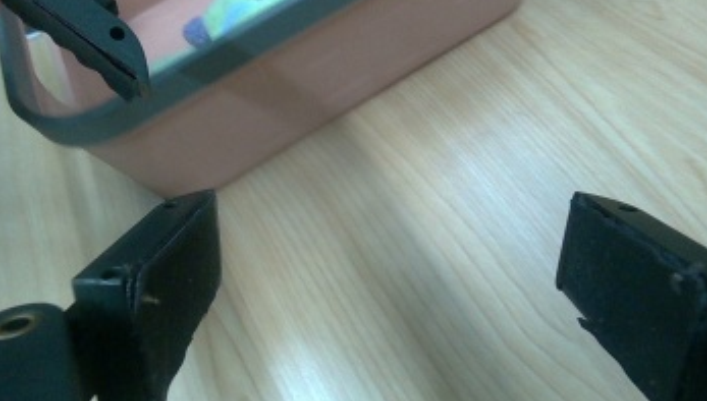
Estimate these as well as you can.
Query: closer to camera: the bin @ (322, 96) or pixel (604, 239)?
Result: pixel (604, 239)
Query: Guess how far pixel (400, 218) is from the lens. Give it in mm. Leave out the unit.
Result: 216
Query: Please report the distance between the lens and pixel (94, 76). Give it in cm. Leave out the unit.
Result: 26.5
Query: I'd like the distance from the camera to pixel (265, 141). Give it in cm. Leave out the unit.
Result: 22.9
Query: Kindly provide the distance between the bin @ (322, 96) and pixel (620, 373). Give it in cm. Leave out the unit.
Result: 17.6
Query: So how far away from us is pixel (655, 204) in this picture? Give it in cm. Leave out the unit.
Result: 19.6
